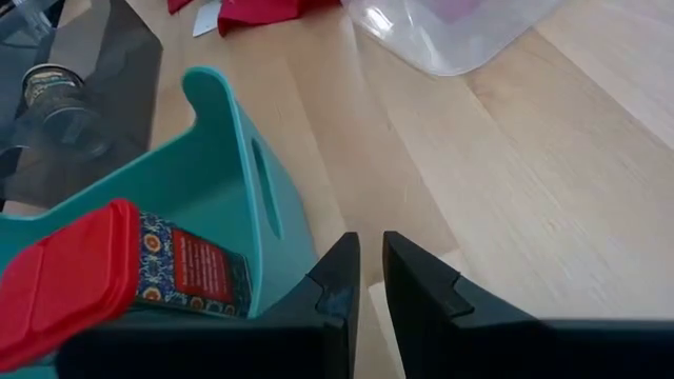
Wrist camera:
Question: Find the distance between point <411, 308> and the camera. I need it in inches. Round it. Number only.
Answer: 3

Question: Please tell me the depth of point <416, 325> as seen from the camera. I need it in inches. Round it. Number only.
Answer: 3

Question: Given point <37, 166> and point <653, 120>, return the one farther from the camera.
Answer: point <37, 166>

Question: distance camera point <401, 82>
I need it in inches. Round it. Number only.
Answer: 8

